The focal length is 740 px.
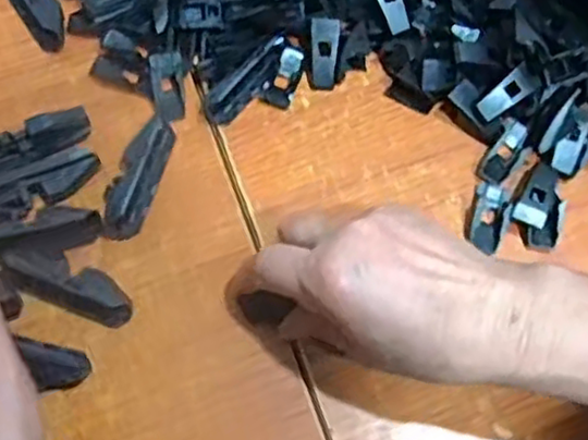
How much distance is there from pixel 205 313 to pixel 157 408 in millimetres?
55

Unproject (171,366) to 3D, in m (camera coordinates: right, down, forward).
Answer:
(-0.064, 0.076, 0.385)

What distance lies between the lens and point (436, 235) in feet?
1.093

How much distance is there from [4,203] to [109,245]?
6.3cm

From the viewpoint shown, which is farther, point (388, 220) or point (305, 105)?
point (305, 105)

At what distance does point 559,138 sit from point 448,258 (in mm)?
144

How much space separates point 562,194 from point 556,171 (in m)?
0.014

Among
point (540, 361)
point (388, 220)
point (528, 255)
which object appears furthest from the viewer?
point (528, 255)

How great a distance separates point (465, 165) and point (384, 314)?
0.509 feet

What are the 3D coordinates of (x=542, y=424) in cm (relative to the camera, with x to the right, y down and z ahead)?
(12.4, 10.2, 36.7)

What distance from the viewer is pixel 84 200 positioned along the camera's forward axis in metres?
0.416

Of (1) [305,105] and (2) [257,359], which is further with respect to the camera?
(1) [305,105]

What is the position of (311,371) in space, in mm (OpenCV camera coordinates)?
(9, 79, 381)

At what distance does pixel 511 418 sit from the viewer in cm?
36.9

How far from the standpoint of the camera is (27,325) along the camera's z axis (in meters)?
0.391

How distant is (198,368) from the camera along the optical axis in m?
0.384

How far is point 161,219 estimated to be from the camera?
41.9cm

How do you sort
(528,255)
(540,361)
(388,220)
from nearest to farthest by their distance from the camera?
(540,361), (388,220), (528,255)

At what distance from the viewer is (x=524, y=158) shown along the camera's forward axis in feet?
1.418

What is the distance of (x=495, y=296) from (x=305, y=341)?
113 millimetres

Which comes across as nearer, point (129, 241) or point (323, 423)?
point (323, 423)

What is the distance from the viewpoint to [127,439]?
37.0cm

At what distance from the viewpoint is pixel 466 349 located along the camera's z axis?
30.6 cm
